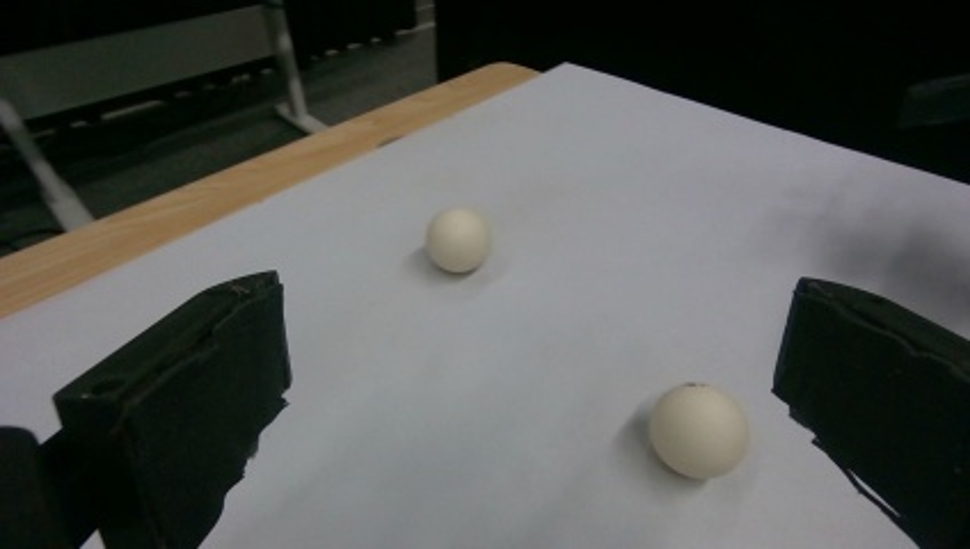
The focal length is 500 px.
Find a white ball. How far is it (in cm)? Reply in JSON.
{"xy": [698, 422], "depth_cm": 20.1}
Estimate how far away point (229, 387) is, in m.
0.070
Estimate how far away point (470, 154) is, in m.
0.426
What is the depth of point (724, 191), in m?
0.393
